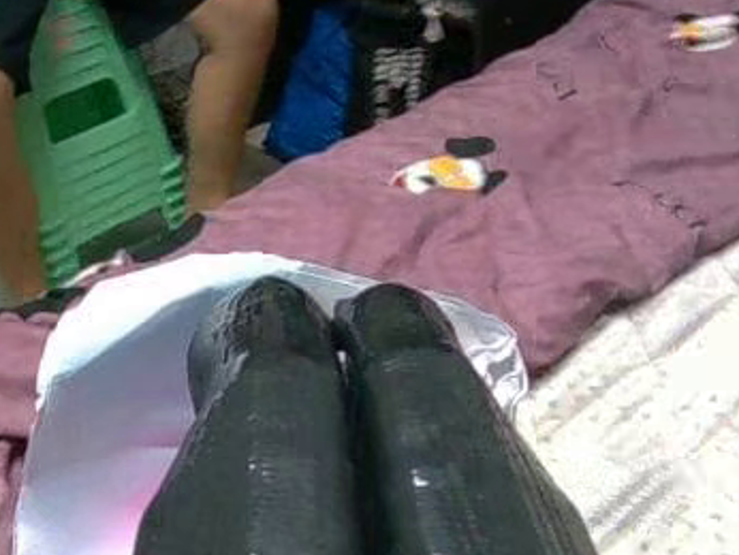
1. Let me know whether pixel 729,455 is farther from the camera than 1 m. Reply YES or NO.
NO.
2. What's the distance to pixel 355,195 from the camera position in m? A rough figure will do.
0.88 m.
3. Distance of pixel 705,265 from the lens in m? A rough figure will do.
0.77 m.
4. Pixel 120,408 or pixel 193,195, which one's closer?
Pixel 120,408.
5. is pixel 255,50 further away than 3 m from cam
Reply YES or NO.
NO.
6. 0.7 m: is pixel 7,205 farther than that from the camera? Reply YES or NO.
YES.
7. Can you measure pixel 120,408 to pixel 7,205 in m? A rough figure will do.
1.18 m.
